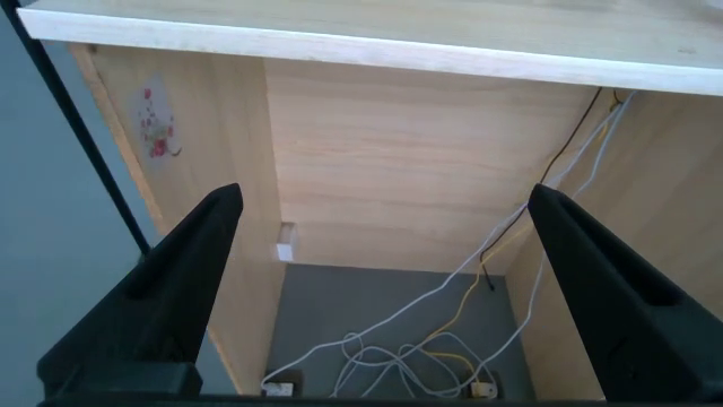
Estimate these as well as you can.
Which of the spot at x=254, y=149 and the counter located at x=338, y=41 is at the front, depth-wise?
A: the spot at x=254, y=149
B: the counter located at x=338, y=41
B
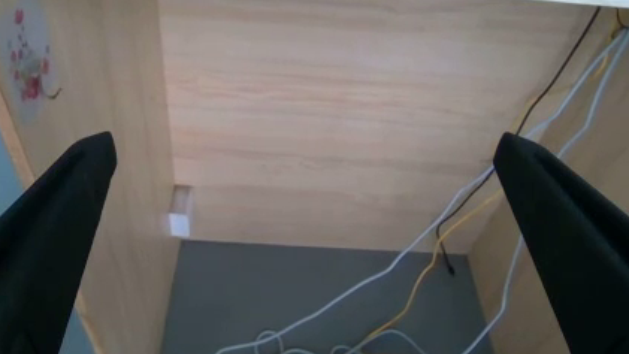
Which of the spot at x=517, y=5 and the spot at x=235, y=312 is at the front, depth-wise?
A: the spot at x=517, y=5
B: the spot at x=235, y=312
A
